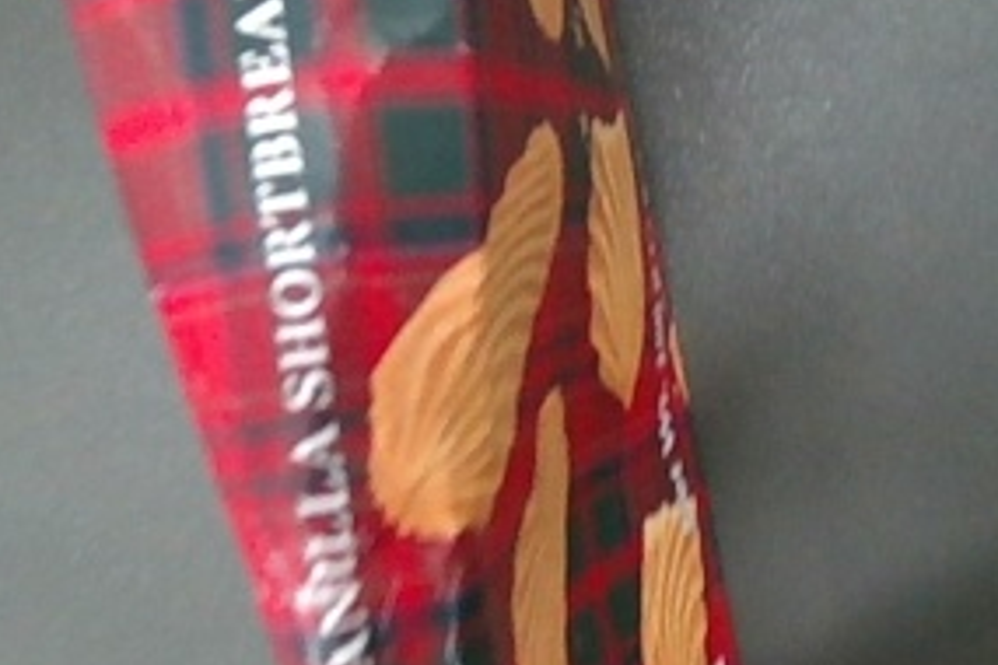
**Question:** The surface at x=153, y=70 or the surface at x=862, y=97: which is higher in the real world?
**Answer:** the surface at x=153, y=70

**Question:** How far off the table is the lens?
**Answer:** 22.7 cm

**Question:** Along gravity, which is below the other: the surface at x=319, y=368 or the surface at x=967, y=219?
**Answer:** the surface at x=967, y=219

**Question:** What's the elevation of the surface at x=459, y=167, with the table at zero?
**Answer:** 9.8 cm

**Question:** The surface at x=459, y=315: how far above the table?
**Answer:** 9.8 cm

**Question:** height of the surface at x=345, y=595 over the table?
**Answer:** 10.4 cm

